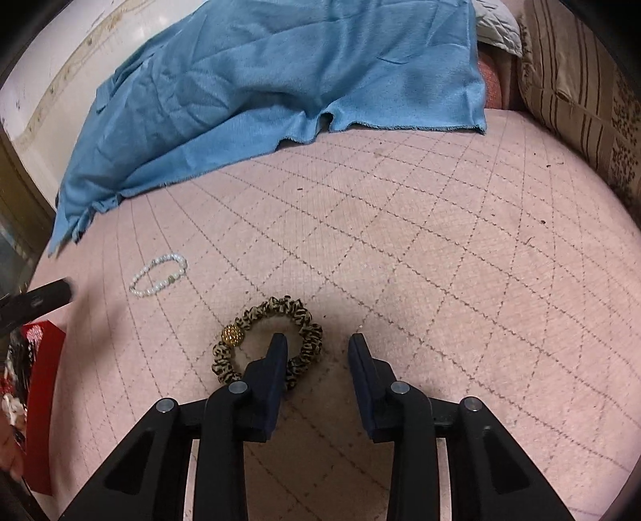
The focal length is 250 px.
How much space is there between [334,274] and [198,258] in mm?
118

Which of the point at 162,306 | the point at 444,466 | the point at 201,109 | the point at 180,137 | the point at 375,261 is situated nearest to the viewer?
the point at 444,466

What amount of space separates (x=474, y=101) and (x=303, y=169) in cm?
26.3

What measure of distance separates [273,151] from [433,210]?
20.9 cm

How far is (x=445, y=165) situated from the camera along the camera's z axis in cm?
18.9

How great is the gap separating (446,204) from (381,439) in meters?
0.162

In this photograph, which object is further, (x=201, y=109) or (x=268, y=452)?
(x=201, y=109)

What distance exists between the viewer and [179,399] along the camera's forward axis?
123 millimetres

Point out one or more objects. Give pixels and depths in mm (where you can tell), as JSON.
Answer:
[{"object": "gold bead", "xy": [233, 335], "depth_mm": 138}, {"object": "leopard-print scrunchie", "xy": [267, 339]}]

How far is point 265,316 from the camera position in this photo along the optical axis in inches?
5.70

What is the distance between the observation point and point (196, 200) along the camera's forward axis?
0.818 ft

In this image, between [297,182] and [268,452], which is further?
[297,182]

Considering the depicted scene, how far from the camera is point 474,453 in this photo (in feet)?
0.152

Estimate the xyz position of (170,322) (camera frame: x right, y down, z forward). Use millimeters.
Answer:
(-110, 34, 159)

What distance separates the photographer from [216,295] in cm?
16.3

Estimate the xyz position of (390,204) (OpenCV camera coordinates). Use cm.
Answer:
(5.6, -5.4, 17.3)

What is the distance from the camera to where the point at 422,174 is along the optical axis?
18.6cm

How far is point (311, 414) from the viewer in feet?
0.351
